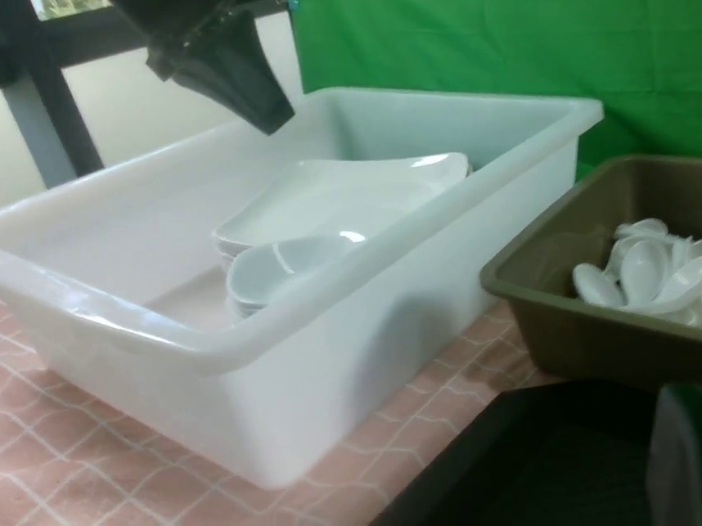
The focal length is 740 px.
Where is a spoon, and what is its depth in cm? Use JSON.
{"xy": [644, 267], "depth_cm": 64.8}
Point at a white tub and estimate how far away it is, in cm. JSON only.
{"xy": [258, 388], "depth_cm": 46.3}
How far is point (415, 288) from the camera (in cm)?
57.1
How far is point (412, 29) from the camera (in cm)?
91.5
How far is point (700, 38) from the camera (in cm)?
69.0
